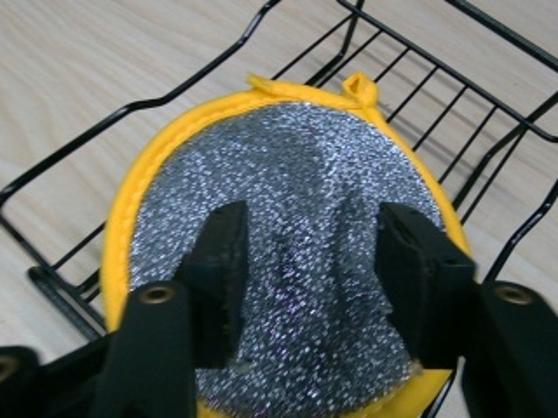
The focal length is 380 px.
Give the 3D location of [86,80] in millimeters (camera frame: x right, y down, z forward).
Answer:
(-107, -71, 208)

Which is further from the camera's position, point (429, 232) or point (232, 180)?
point (232, 180)

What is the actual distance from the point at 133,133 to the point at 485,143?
19.7cm

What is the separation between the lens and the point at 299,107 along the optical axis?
14.2cm

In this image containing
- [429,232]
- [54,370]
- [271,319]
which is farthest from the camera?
[271,319]

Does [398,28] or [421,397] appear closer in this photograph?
[421,397]

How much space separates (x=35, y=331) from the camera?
0.513ft

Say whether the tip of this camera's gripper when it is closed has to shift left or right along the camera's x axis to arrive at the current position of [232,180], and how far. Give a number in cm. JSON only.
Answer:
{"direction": "left", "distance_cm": 2.5}

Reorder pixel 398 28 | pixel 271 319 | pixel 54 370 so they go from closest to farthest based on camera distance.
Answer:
pixel 54 370 < pixel 271 319 < pixel 398 28

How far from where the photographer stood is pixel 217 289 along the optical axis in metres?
0.073

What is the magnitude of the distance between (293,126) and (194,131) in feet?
0.122

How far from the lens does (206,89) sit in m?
0.214

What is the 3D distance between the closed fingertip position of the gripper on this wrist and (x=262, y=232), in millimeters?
15

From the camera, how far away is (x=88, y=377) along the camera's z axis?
0.207 ft

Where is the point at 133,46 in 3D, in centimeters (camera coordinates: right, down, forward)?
(-8.6, -9.6, 22.2)

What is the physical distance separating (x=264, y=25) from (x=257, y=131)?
0.134 metres

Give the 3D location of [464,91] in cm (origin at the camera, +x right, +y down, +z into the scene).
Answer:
(11.5, -7.3, 23.3)

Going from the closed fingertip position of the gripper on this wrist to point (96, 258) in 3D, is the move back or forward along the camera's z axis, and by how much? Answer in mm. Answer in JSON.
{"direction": "forward", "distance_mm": 58}

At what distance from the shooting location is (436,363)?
0.247ft

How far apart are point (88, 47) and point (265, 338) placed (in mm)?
199

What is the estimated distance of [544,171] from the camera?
0.709 ft

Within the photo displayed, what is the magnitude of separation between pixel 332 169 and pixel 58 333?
13.1 cm

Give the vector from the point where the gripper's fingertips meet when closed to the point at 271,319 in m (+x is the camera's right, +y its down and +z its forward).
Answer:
(-0.011, 0.025, 0.003)

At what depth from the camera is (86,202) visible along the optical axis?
181 mm

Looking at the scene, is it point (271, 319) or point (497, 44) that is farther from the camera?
point (497, 44)

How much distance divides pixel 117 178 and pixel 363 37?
174mm

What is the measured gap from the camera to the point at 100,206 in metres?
0.180
